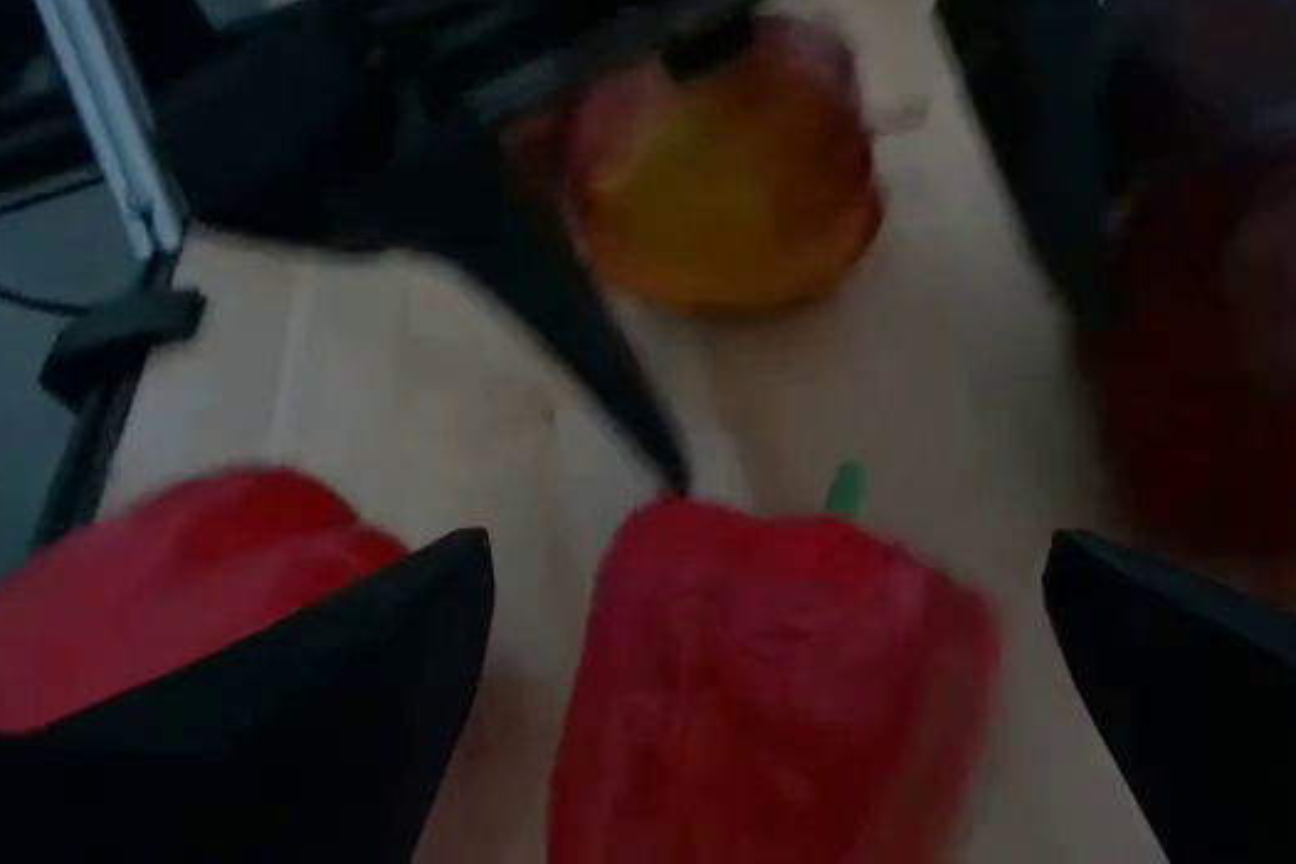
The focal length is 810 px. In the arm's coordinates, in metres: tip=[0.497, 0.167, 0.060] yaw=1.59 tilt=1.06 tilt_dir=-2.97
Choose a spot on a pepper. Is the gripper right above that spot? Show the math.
Pepper: at (771, 692)
Going straight down, the gripper lands at: (800, 611)
Gap right in the picture: about -0.005 m
Gap up in the picture: about -0.011 m
Picture right, in the arm's axes = (cos(yaw), sin(yaw)) = (cos(1.59), sin(1.59)) = (-0.019, 1.000)
Picture up, in the arm's axes = (-sin(yaw), cos(yaw)) = (-1.000, -0.019)
Move = gap right * picture right + gap up * picture up = -0.005 * (-0.019, 1.000) + (-0.011) * (-1.000, -0.019) = (0.011, -0.005) m
Goal = tip + move = (0.497, 0.167) + (0.011, -0.005) = (0.508, 0.162) m
Distance to move = sqrt(0.011^2 + (-0.005)^2) = 0.012 m
Lined up (within 0.02 m)? 0.012 < 0.02, so yes
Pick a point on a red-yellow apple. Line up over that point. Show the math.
Red-yellow apple: at (722, 188)
Going straight down, the gripper lands at: (800, 611)
Gap right in the picture: about -0.011 m
Gap up in the picture: about 0.110 m
Picture right, in the arm's axes = (cos(yaw), sin(yaw)) = (cos(1.59), sin(1.59)) = (-0.019, 1.000)
Picture up, in the arm's axes = (-sin(yaw), cos(yaw)) = (-1.000, -0.019)
Move = gap right * picture right + gap up * picture up = -0.011 * (-0.019, 1.000) + 0.110 * (-1.000, -0.019) = (-0.110, -0.013) m
Goal = tip + move = (0.497, 0.167) + (-0.110, -0.013) = (0.387, 0.154) m
Distance to move = sqrt((-0.110)^2 + (-0.013)^2) = 0.111 m
Lined up already (within 0.02 m)? 0.111 >= 0.02, so no
